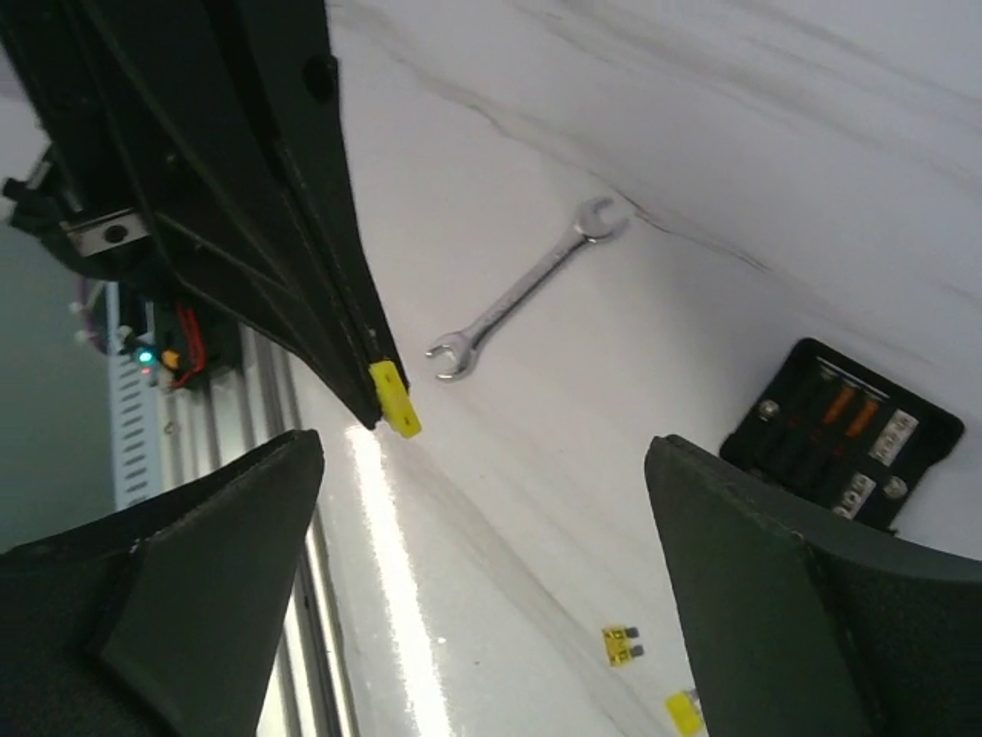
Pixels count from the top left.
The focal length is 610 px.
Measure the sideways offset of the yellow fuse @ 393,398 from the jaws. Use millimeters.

19 to the left

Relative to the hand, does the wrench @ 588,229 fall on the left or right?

right

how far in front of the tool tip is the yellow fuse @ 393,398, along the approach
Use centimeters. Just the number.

0.6

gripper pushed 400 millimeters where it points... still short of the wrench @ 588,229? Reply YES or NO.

NO

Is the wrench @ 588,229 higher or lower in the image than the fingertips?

higher

